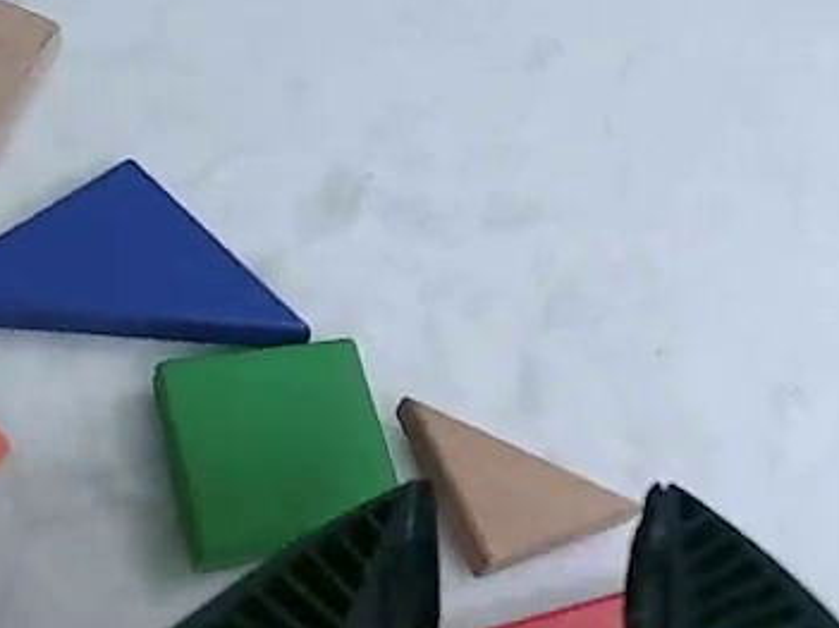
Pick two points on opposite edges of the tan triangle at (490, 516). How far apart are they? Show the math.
Real span ≈ 2.2 cm
Edge pixels: (469, 564), (522, 449)
Span in the image = sqrt((522 - 469)^2 + (564 - 449)^2) = 127 px
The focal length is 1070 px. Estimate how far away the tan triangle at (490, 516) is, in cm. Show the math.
Distance from the camera = focal length * real span / span in the image = 1070 * 2.2 / 127 = 18.5 cm
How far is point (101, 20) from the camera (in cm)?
20.8
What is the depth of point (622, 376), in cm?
20.5
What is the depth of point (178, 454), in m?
0.168
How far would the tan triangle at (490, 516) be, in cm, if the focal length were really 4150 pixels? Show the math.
Distance from the camera = focal length * real span / span in the image = 4150 * 2.2 / 127 = 71.9 cm
